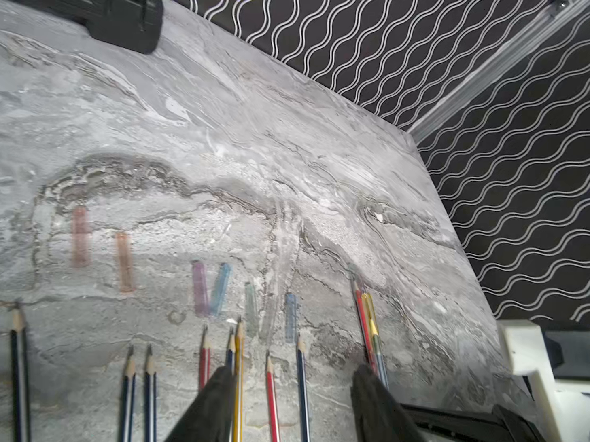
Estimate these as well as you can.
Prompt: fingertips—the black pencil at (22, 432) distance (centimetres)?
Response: Distance is 17.2cm.

